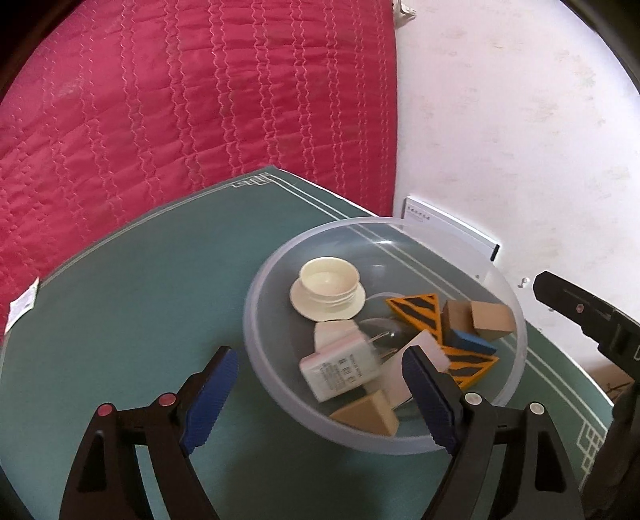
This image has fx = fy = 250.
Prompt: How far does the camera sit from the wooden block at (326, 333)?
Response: 16.0 cm

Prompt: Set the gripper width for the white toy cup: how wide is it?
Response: 4.8 cm

